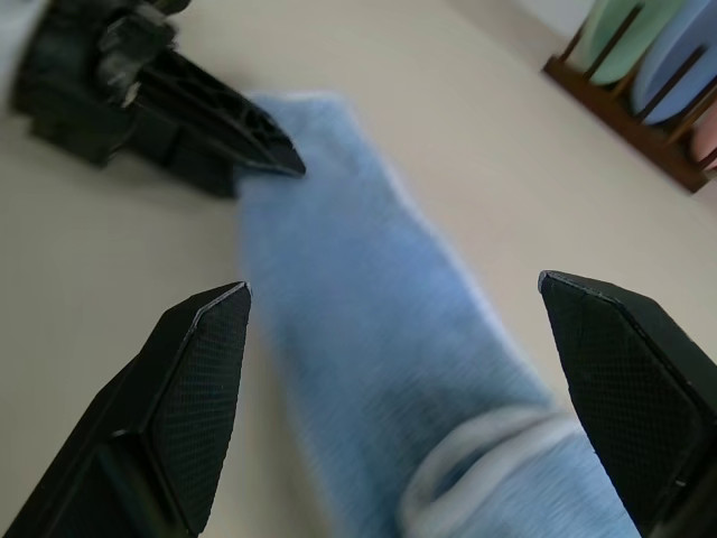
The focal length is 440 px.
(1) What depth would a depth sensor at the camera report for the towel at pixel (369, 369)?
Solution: 17.0 cm.
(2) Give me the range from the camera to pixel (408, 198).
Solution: 25.4 cm.
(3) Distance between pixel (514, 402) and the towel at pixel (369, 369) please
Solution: 6.1 cm.
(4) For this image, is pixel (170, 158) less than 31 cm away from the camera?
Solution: Yep.
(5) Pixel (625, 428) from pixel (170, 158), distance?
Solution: 19.9 cm.
